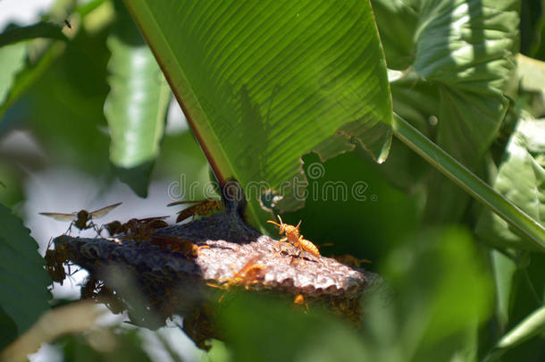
Q1. Which is the closer of the two, the paper nest comb seen at (206, 270) or the wasp seen at (82, 216)?
A1. The paper nest comb.

Q2. What distance separates the surface at (110, 256) from the camera?
A2. 301 millimetres.

Q3. Say the depth of the surface at (257, 37).
A3. 316 millimetres.

Q4. How far does the surface at (340, 214) lie from the point of view of this shot?
A4. 382 millimetres.

Q5. For the log: distance between the surface at (340, 214) and the paper nest comb seen at (206, 270)?
A5. 108 millimetres.

Q6. How far away does the surface at (281, 286) sit from the point where this was shot?
A6. 286 millimetres.

